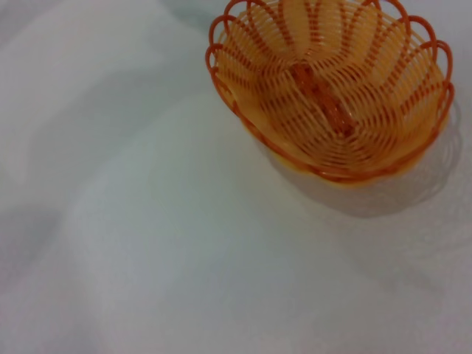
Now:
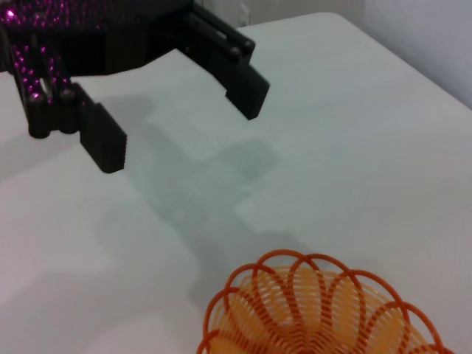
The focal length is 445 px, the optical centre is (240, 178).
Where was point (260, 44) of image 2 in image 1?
out of view
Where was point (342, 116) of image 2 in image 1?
out of view
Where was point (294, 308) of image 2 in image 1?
[287, 36]
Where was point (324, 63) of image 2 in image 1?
out of view
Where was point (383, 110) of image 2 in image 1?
out of view
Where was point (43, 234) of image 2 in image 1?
[64, 38]
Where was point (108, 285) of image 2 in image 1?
[129, 63]
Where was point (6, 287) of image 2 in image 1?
[43, 77]
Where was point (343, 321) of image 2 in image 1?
[329, 34]
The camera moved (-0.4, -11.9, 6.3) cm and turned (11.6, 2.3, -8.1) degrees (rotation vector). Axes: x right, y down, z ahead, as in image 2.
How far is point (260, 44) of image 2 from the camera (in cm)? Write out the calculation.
In image 1: out of view, so can't triangulate
Depth ~ 65.4 cm
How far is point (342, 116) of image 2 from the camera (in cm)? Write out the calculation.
In image 1: out of view, so can't triangulate
Depth ~ 51.8 cm
